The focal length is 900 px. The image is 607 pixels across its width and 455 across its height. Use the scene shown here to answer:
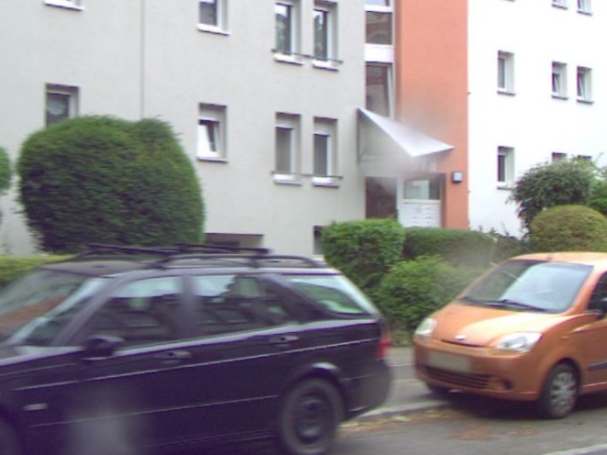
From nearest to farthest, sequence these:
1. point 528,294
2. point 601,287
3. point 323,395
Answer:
point 323,395, point 528,294, point 601,287

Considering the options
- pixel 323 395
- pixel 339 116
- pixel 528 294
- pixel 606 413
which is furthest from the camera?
pixel 339 116

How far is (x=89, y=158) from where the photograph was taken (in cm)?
1337

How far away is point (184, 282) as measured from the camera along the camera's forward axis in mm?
6183

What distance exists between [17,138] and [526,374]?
11.0 m

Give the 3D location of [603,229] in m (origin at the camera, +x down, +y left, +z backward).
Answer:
(0.05, -6.35, -21.43)

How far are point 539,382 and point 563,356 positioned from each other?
57cm

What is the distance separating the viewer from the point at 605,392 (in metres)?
10.5

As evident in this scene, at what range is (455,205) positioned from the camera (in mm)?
23458

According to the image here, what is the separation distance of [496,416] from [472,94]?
19121mm

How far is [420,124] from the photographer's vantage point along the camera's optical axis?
75.9ft

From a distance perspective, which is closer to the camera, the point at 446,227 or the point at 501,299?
the point at 501,299

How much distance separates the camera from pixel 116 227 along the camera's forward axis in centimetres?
1357

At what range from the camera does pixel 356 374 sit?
7.21 meters

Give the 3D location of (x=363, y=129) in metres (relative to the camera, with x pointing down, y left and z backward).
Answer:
(-2.22, -1.31, -21.99)

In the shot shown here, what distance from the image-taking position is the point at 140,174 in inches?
540

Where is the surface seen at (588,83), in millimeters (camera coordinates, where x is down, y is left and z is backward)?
(-4337, -8628, -30671)

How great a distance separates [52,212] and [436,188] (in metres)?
12.4

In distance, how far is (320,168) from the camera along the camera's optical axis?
2208cm

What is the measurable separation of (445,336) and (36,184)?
22.9ft

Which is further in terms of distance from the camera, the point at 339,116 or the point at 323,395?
the point at 339,116

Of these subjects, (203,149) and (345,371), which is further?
(203,149)

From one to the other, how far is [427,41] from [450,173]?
318 centimetres
